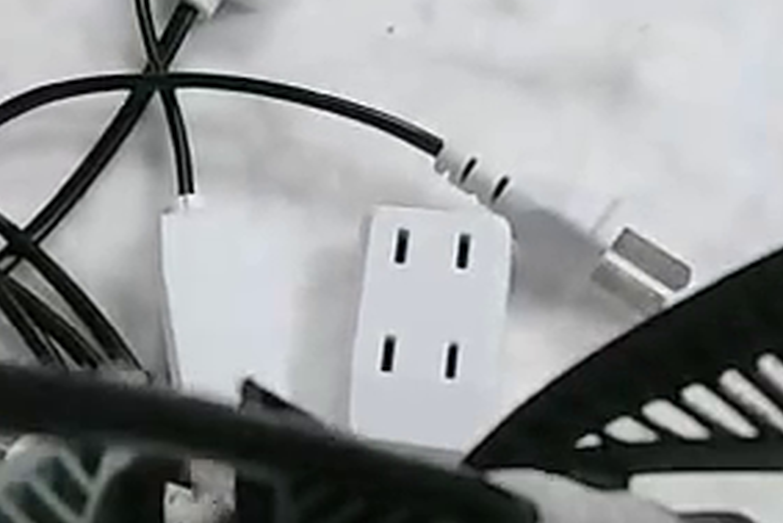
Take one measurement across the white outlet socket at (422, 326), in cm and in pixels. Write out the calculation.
Physical span: about 2.9 cm
Endpoints: (354, 320), (503, 334)
Span in the image = sqrt((503 - 354)^2 + (334 - 320)^2) = 150 px
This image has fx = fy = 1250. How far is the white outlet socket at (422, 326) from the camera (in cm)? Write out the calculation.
Distance = focal length * physical span / span in the image = 1250 * 2.9 / 150 = 24.2 cm
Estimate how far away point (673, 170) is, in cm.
26.0
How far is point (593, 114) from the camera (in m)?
0.268
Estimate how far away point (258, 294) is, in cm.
26.5
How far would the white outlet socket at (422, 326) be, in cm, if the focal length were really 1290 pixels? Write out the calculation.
Distance = focal length * physical span / span in the image = 1290 * 2.9 / 150 = 24.9 cm
